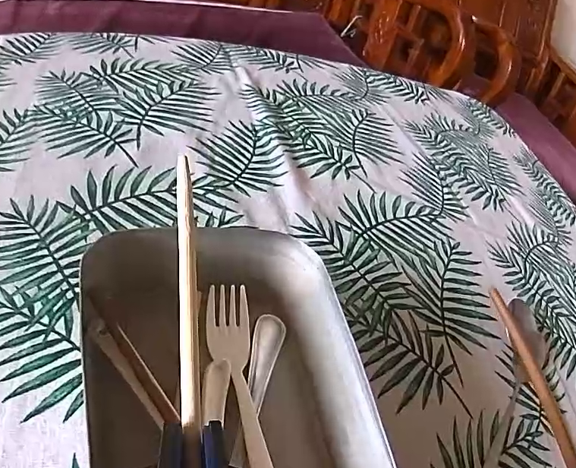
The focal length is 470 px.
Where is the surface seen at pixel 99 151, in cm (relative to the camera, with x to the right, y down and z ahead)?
(-14.3, -6.9, 34.2)

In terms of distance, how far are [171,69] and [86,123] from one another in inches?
5.89

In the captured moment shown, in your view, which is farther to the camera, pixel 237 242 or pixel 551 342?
pixel 551 342

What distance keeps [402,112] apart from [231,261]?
1.375ft

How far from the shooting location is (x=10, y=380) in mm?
193

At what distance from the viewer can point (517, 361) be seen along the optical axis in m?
0.33

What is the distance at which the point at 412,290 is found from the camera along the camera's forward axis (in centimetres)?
33.9

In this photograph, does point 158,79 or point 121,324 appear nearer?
point 121,324

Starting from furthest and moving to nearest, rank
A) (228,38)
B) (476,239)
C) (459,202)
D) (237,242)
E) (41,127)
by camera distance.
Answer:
(228,38)
(459,202)
(476,239)
(41,127)
(237,242)

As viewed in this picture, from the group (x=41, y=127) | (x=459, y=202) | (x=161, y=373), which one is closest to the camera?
(x=161, y=373)

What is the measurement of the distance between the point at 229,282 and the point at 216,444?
0.16m

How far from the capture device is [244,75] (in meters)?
0.51

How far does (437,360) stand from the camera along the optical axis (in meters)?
0.30

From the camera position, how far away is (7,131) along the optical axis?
33.2 centimetres

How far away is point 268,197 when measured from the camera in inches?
14.14

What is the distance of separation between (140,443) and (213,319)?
0.08 meters

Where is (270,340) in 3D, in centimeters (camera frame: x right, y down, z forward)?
(-0.9, 6.0, 25.9)

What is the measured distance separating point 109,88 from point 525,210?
482 millimetres

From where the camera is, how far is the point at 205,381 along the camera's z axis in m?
0.22

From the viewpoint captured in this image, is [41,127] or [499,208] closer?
[41,127]

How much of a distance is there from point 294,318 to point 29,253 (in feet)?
0.54

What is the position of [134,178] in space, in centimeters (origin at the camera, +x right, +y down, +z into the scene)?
(-11.0, -4.3, 33.0)

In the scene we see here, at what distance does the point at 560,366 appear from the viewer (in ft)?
1.13
